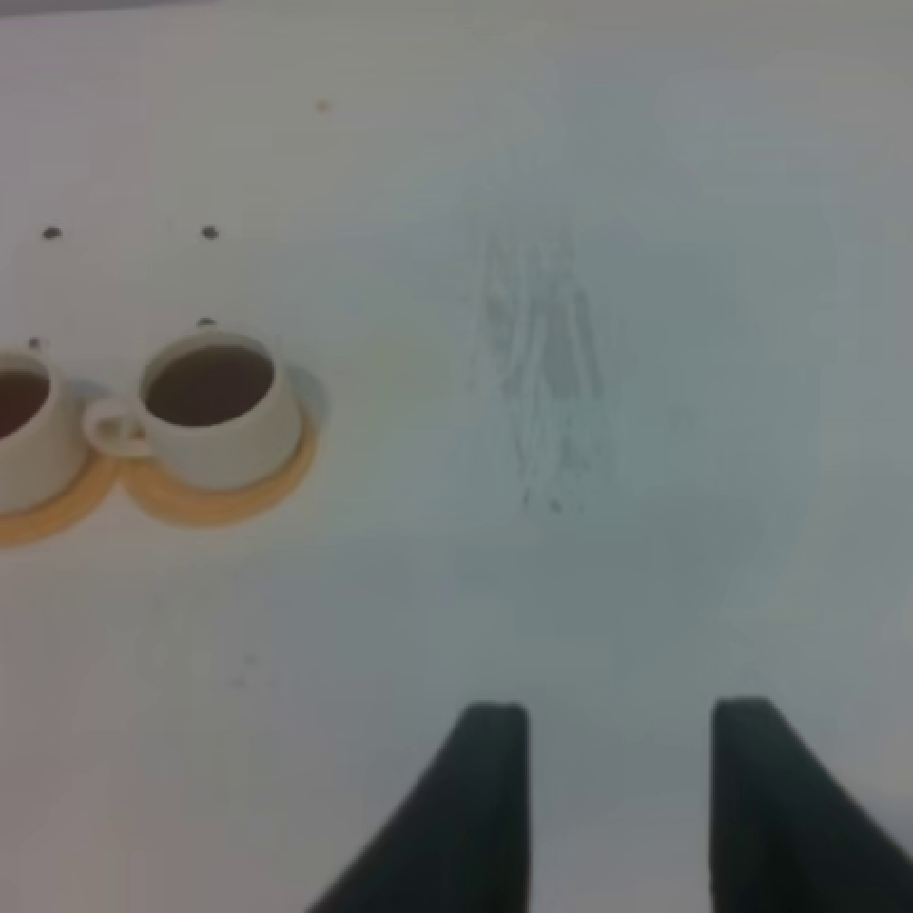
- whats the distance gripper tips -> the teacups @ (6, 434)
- About 0.343 m
